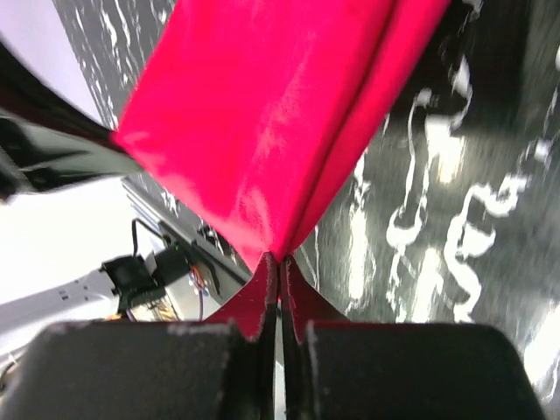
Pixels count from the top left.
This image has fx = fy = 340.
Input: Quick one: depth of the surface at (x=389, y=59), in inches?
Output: 5.5 inches.
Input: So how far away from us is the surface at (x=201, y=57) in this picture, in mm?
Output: 223 millimetres.
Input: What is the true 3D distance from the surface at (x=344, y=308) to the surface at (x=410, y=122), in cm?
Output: 13.1 centimetres.
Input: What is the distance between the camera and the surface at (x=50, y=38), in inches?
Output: 24.0 inches.
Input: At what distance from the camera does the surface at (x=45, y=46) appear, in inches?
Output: 24.0 inches.
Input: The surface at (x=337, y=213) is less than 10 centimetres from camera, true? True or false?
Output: False.
